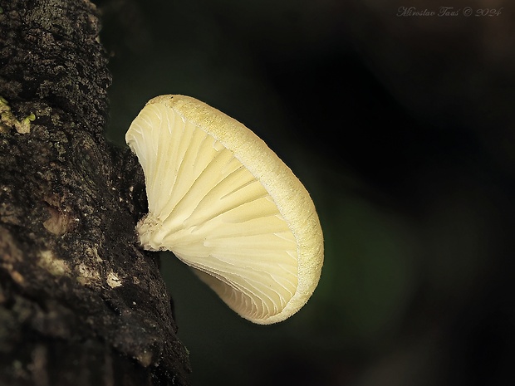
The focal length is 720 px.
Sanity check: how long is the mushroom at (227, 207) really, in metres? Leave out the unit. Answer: 0.024
